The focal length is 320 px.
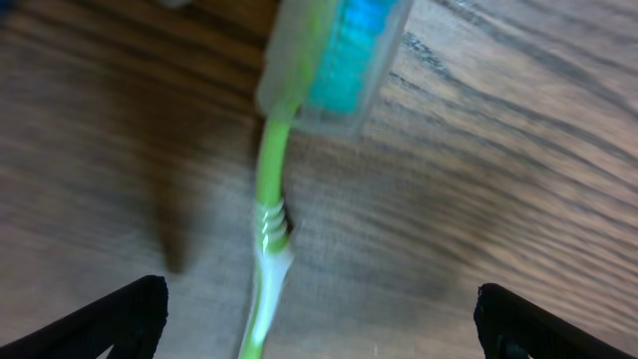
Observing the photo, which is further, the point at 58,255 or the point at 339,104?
the point at 58,255

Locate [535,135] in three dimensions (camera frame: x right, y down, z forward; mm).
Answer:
(57, -12, 84)

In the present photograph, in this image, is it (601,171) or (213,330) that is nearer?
(601,171)

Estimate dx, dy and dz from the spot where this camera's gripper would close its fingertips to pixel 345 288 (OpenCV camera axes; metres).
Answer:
(0.009, 0.002, 0.012)

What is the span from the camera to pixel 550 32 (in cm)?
7.3

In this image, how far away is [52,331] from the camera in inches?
2.39

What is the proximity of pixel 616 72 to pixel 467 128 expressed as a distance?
3.7 cm

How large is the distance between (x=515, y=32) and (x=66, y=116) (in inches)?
4.25

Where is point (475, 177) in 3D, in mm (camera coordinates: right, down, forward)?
(43, -1, 89)

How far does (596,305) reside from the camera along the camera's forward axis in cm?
11.5

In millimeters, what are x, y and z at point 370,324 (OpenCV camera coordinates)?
(18, 52, 116)

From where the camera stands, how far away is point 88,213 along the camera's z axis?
0.091 m

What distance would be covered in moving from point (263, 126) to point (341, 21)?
0.031 m

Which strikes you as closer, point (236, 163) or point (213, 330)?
point (236, 163)

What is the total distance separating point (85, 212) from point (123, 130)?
1.16 inches

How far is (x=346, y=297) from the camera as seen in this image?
0.357ft

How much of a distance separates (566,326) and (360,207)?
5.3 cm

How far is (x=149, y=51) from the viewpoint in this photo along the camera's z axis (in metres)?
0.072

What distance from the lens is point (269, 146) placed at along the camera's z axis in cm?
7.9

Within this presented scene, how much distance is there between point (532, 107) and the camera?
0.265 feet

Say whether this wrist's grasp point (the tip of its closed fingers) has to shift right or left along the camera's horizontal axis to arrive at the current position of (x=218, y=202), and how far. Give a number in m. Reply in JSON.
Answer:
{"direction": "left", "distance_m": 0.027}

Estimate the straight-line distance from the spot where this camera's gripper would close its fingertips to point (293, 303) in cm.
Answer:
1.8

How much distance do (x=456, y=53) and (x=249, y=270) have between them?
0.083 metres

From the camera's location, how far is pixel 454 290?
0.358 feet

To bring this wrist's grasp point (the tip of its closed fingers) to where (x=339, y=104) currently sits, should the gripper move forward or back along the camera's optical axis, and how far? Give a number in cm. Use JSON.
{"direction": "back", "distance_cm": 2.0}
